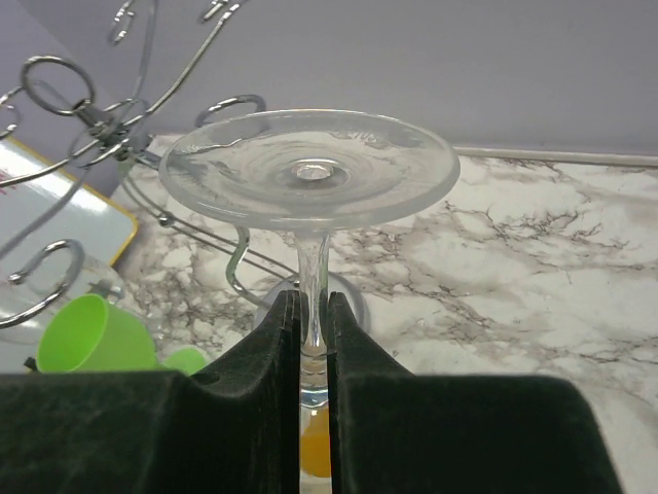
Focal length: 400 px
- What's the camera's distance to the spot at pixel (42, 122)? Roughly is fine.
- Approximately 28 inches
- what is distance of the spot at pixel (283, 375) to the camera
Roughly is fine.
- Approximately 3 inches
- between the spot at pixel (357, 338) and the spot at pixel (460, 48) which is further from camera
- The spot at pixel (460, 48)
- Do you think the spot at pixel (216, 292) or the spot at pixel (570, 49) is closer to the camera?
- The spot at pixel (570, 49)
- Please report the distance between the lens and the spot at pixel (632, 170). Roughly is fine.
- Approximately 18 inches
